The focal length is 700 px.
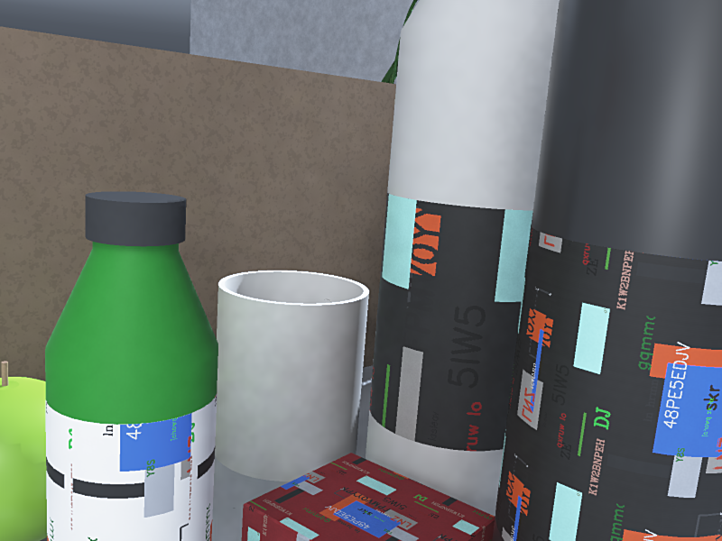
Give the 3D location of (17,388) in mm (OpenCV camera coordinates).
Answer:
(-143, 49, 292)

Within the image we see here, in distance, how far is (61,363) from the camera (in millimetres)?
206

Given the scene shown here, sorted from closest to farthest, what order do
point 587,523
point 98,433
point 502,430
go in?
point 98,433
point 587,523
point 502,430

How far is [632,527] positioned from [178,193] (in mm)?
303

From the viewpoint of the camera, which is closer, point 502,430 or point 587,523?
point 587,523

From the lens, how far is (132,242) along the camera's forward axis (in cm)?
20.7

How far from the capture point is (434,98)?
1.016 feet

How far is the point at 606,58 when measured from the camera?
0.21 m

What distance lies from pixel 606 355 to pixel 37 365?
11.77 inches

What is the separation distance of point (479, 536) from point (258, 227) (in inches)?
9.87

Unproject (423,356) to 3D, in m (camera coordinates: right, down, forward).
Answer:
(0.029, 0.040, 0.329)

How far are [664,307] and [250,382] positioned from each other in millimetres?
219

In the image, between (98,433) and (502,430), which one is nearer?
(98,433)

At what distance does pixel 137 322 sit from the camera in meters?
0.21

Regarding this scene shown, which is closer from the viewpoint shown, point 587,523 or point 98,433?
point 98,433

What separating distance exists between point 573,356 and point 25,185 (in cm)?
28.2

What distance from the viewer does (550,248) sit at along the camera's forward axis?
0.23 meters

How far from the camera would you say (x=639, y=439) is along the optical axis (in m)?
0.22

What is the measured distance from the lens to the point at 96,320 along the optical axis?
206 millimetres

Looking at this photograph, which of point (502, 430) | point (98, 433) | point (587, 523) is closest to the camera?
point (98, 433)

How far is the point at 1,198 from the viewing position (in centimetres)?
35.0

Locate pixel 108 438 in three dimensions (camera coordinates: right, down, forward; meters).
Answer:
(-0.074, 0.049, 0.206)

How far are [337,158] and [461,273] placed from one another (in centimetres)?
20.7
